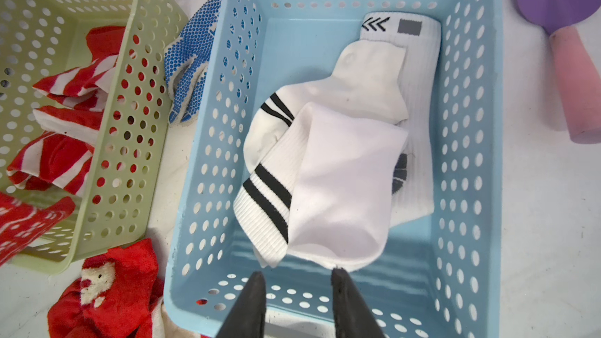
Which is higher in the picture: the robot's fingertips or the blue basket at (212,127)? the blue basket at (212,127)
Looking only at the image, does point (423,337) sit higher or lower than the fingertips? lower
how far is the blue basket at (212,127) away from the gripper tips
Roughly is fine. 143 mm
